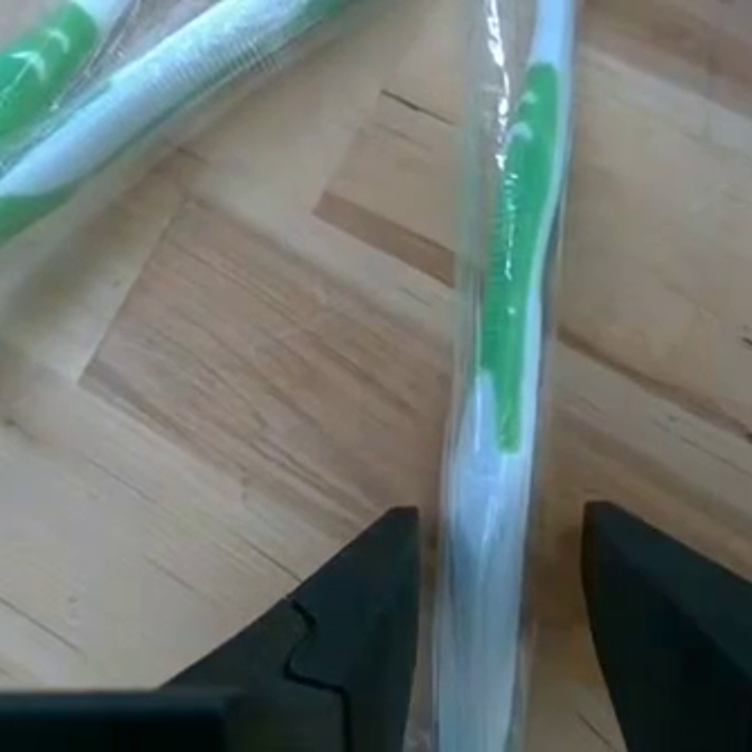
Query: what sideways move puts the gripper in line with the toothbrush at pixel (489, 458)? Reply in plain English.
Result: Looks like 0.4 cm left.
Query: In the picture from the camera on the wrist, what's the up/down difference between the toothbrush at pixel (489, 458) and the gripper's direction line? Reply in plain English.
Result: The toothbrush at pixel (489, 458) is 1.3 cm up.
